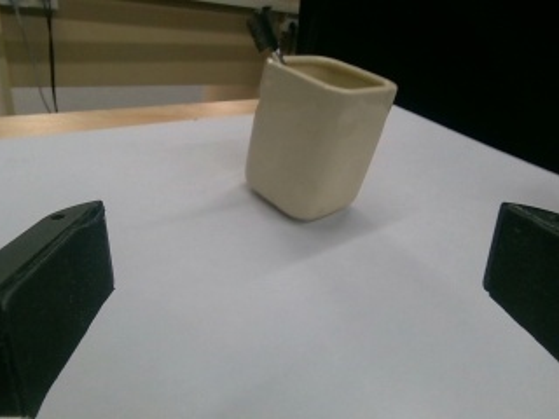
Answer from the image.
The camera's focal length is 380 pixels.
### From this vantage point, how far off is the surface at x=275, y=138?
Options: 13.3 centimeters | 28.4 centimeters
28.4 centimeters

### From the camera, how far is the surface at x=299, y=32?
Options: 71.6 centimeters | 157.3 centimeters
157.3 centimeters

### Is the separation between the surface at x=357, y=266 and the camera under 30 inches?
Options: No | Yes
Yes

